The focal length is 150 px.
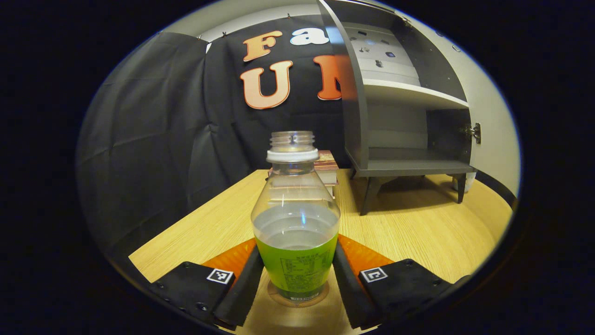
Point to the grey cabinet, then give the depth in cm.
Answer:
[400, 164], 26.1 cm

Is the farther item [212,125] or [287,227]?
[212,125]

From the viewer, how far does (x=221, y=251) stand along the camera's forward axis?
21.0 cm

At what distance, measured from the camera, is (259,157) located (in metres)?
0.801

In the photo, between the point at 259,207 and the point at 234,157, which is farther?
the point at 234,157

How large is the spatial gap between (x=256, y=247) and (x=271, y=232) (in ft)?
0.138

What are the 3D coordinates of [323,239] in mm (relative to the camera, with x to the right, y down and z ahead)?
(17, 53, 86)

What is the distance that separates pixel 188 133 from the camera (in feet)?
2.004

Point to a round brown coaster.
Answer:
[278, 299]

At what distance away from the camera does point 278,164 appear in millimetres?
96

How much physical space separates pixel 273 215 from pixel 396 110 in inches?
21.81

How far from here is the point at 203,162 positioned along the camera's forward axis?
27.40 inches

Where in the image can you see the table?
(418, 232)

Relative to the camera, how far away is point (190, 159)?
2.043ft

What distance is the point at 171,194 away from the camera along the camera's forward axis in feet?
1.643

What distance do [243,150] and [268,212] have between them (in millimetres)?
806

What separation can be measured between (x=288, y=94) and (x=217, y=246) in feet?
2.394

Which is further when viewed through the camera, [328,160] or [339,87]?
[339,87]

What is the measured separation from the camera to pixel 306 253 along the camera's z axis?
8.2 cm

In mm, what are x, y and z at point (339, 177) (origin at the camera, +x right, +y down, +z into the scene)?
(160, 38, 549)

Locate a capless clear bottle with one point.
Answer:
(295, 218)
